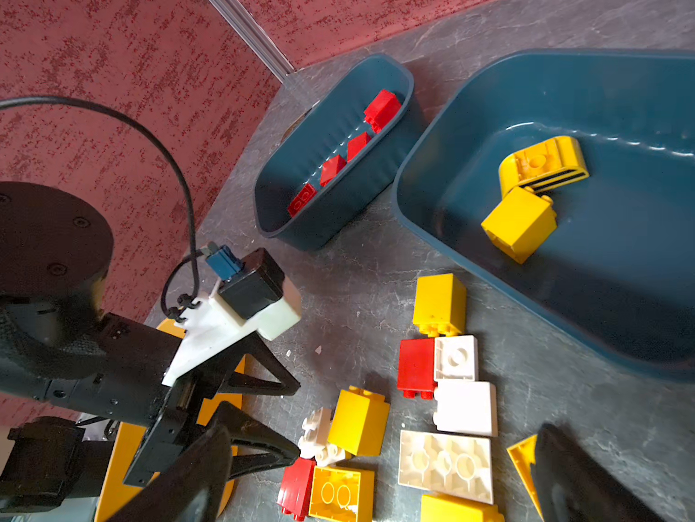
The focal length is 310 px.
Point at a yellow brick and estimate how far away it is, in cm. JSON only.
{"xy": [361, 408], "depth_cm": 24.5}
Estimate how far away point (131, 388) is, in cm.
19.3
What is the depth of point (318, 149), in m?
0.466
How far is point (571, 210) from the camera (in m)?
0.240
